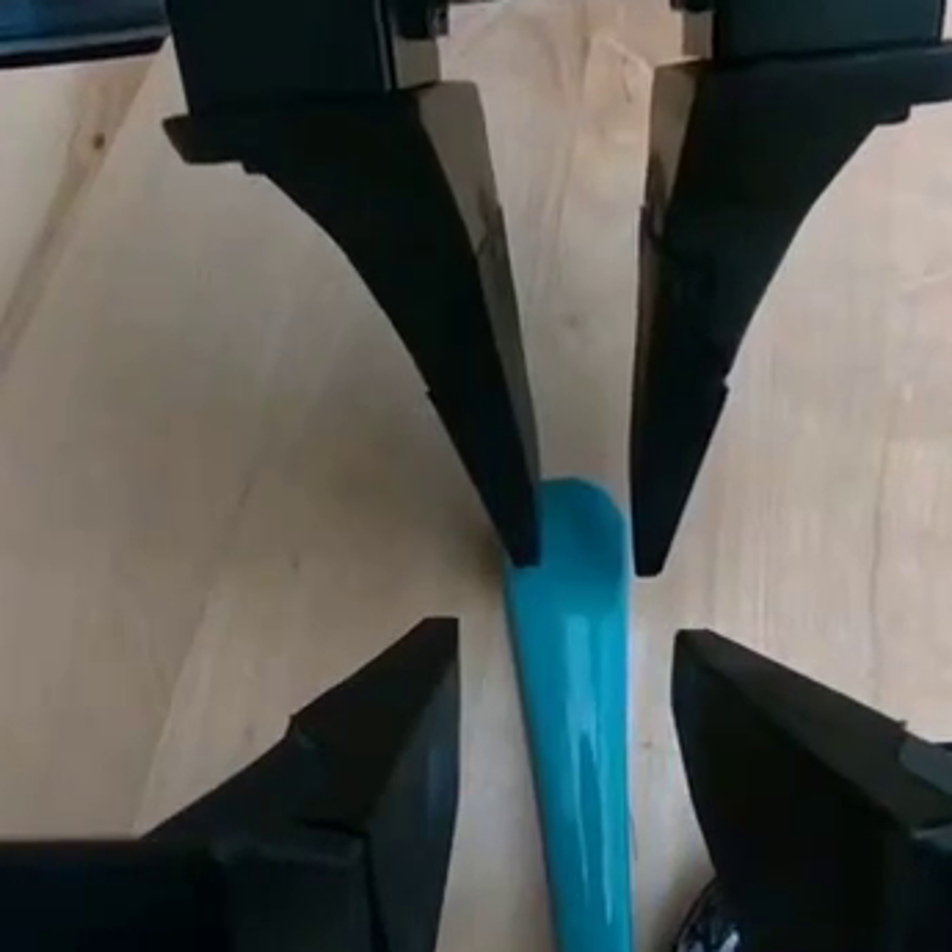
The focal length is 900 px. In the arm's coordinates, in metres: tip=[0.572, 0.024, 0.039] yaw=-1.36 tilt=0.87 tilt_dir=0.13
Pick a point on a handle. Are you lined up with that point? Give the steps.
Handle: pixel (569, 531)
Spot straight below the gripper: (540, 718)
Offset right in the picture ≈ 0.006 m
Offset up in the picture ≈ 0.031 m
Picture right, in the arm's axes = (cos(yaw), sin(yaw)) = (cos(-1.36), sin(-1.36)) = (0.209, -0.978)
Picture up, in the arm's axes = (-sin(yaw), cos(yaw)) = (0.978, 0.209)
Move = offset right * picture right + offset up * picture up = 0.006 * (0.209, -0.978) + 0.031 * (0.978, 0.209) = (0.032, 0.001) m
Target = tip + move = (0.572, 0.024) + (0.032, 0.001) = (0.604, 0.025) m
Length of the move = sqrt(0.032^2 + 0.001^2) = 0.032 m
Lined up (within 0.02 m)? 0.032 >= 0.02, so no
